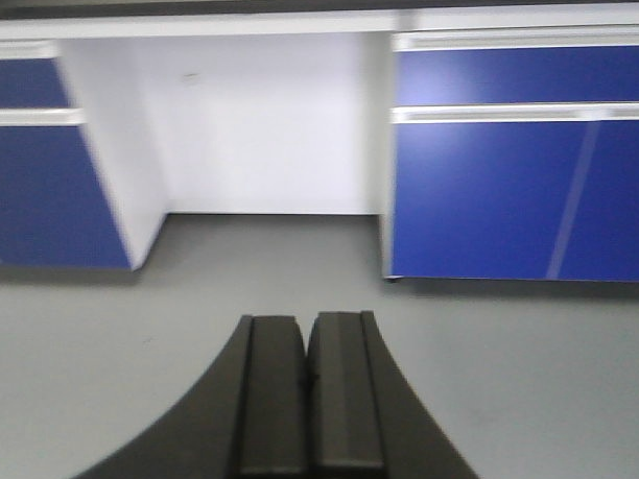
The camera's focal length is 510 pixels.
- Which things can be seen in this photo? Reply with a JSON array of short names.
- ["blue cabinet fronts", "light-coloured handle strips", "countertop edge", "white panel", "grey floor", "dark gripper fingers"]
- Q: distance between the floor at (193,335) and the point at (599,333)? Use a full sentence.
- The actual distance between the floor at (193,335) and the point at (599,333) is close to 0.95 m.
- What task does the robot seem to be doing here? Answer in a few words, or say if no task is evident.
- No clear task; gripper is empty
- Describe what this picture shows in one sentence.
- A dark gripper points toward a grey floor in front of a counter with blue cabinet fronts on both sides of an open space backed by a white panel.
